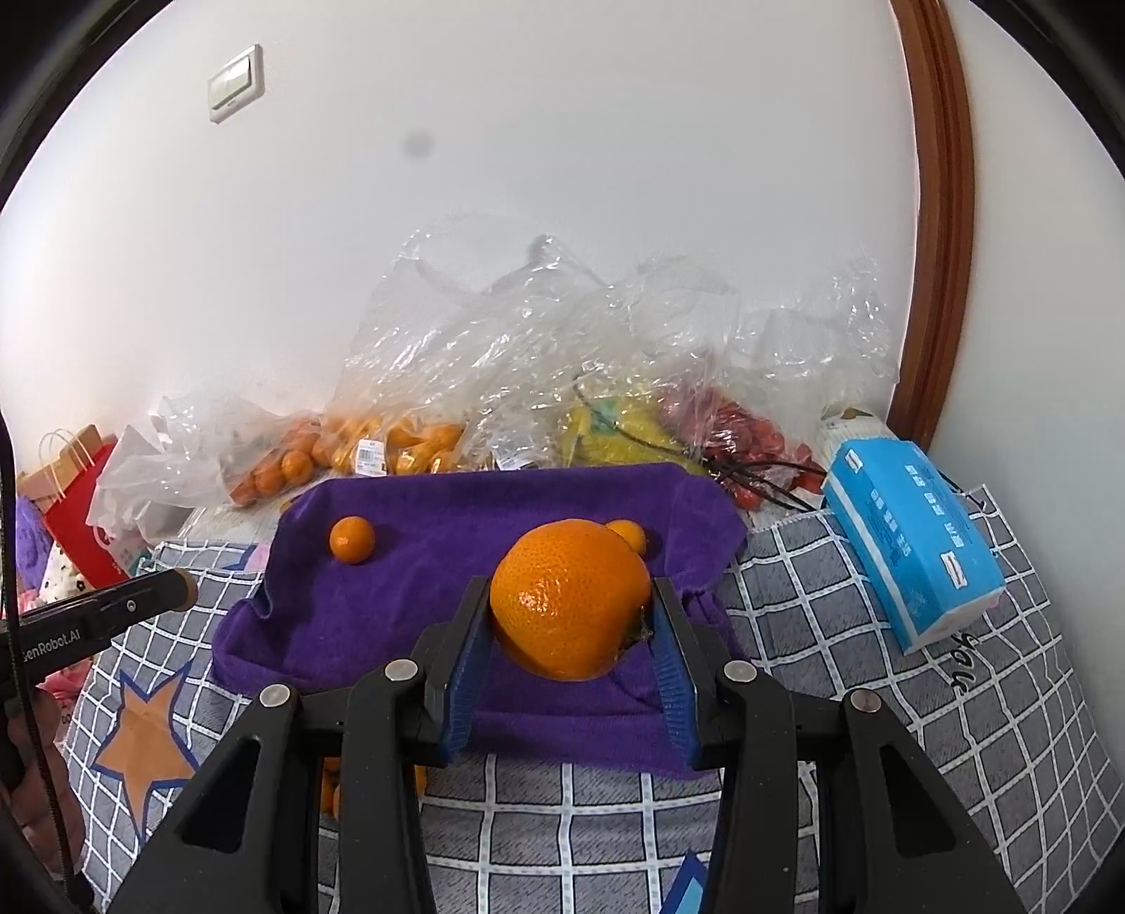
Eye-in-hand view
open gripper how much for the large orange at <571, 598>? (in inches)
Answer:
About 1.5 in
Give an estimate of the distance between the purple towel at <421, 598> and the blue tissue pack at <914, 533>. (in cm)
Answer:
About 34.0 cm
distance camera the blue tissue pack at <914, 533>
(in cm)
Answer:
About 20.9 cm
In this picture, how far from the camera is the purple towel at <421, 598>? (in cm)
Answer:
About 29.5 cm
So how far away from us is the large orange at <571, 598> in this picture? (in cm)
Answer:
About 9.7 cm
